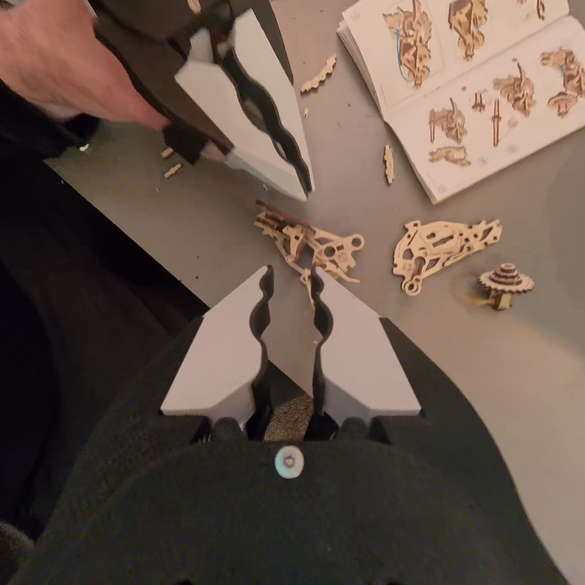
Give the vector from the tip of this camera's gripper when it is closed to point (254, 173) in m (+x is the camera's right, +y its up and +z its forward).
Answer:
(-0.027, 0.067, 0.017)

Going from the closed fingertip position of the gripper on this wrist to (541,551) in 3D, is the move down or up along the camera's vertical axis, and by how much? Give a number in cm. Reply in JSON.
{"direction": "down", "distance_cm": 5.9}

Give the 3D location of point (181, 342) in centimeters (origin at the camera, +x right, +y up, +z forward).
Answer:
(-3.7, -1.7, 8.2)

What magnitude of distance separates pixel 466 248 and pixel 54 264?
0.378 m

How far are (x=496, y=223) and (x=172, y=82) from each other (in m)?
0.253

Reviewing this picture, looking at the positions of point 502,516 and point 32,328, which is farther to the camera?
point 32,328

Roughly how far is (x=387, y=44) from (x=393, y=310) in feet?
0.717

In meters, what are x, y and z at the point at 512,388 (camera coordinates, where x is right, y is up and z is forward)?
(0.194, -0.084, 0.215)

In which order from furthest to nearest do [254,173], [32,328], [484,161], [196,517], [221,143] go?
[32,328] > [484,161] > [254,173] > [221,143] > [196,517]

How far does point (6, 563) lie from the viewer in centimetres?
16.5

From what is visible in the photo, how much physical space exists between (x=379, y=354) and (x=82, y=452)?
0.261 feet

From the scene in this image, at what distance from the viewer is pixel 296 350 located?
0.747 feet

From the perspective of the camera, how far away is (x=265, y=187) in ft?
0.735

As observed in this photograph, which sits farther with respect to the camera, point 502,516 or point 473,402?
point 473,402

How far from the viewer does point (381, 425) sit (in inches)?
2.39

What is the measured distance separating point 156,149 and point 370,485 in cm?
28.7

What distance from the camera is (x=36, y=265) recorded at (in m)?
0.238

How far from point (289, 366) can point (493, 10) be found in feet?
1.104

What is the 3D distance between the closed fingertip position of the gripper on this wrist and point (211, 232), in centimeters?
11.5

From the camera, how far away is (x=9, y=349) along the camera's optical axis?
0.220 metres

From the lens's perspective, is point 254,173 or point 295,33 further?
point 295,33

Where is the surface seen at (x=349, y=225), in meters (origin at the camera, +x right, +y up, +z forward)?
(0.052, 0.060, 0.221)

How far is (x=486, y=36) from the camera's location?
7.93 inches

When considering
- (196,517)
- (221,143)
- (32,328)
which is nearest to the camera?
(196,517)

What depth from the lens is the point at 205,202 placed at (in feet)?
0.749

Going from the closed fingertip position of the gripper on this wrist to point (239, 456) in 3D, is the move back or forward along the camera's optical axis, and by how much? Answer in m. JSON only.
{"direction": "back", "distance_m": 0.102}

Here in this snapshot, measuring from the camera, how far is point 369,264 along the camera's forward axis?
0.724 feet
